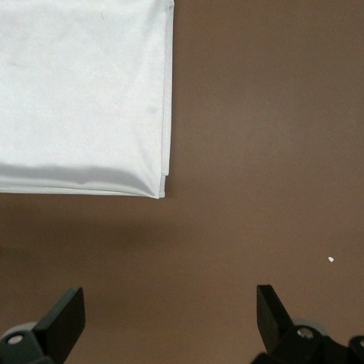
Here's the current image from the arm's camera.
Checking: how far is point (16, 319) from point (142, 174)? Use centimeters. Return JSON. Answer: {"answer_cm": 35.4}
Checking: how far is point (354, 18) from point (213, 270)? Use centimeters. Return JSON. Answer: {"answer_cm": 48.7}
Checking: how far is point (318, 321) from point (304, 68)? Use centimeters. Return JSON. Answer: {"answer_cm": 44.8}
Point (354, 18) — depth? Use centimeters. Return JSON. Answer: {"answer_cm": 47.2}
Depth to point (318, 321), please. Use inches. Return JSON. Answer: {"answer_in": 20.5}
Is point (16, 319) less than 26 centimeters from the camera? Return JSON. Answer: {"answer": false}
